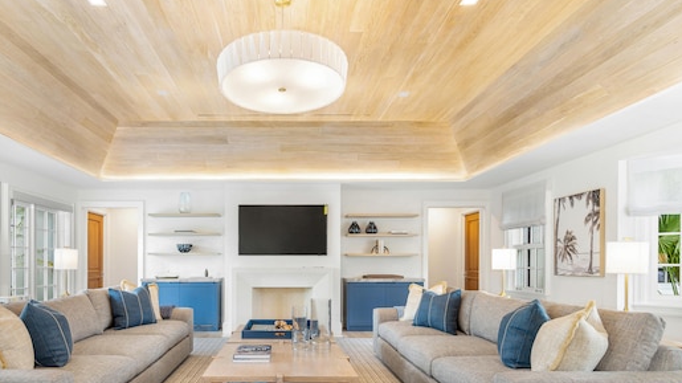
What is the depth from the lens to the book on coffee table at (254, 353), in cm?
331.0
